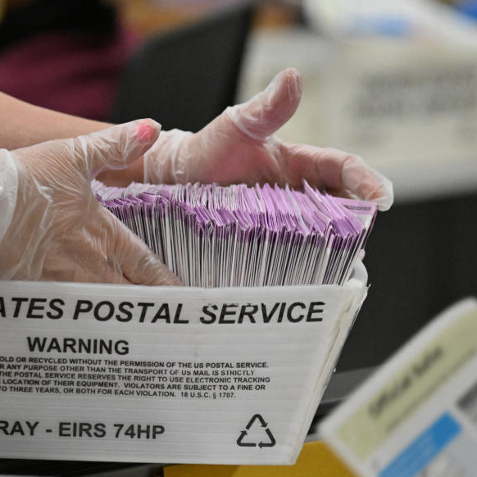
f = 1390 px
Tell me how far it is between the stack of paper at (187, 234) and the white mail tray in background at (77, 365). [inches] around 3.6 in
How far into the scene is the clear latex glove at (262, 151), counting from the camera, in inches? around 32.6 in
Looking at this photo, what's the depth of the white mail tray in background at (77, 365), in inches? around 29.1 in
